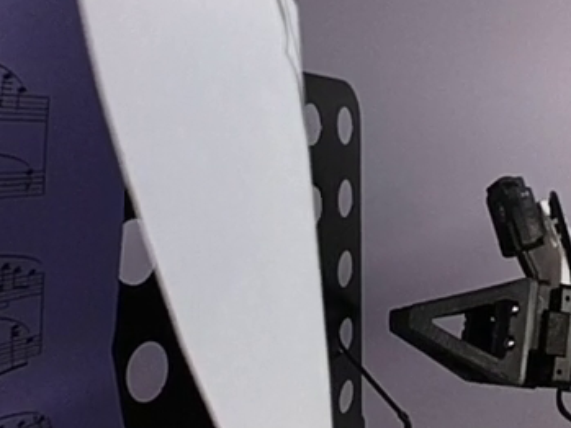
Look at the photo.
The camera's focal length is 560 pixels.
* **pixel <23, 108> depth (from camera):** 5.2 in
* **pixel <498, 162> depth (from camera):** 25.0 in
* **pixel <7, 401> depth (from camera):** 5.4 in
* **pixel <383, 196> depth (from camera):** 27.7 in
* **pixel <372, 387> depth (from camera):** 29.5 in
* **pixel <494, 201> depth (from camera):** 14.3 in
